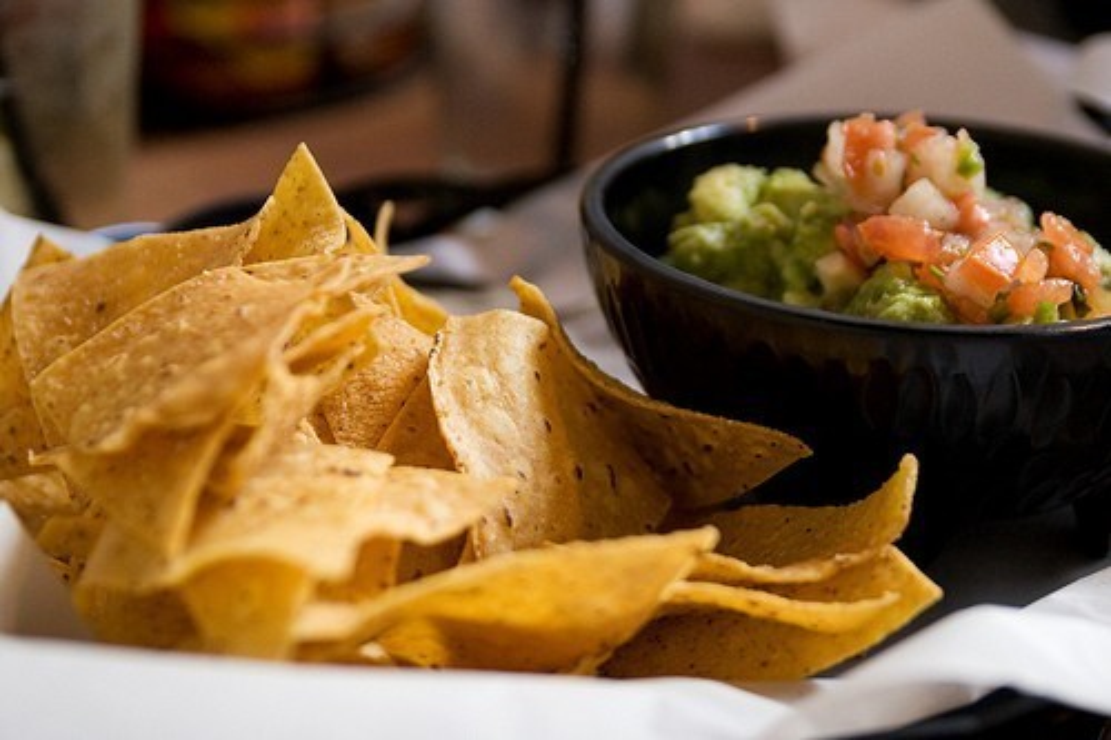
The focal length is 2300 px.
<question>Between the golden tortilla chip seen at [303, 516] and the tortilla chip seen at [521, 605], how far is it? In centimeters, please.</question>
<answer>It comes to 4.3 centimeters.</answer>
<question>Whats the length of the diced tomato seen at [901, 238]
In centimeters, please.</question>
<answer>Roughly 1.8 centimeters.</answer>
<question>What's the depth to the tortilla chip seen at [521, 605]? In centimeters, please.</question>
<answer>Maybe 40.3 centimeters.</answer>
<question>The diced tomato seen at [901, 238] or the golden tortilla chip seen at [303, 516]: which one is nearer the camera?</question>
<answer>The golden tortilla chip sits closer.</answer>
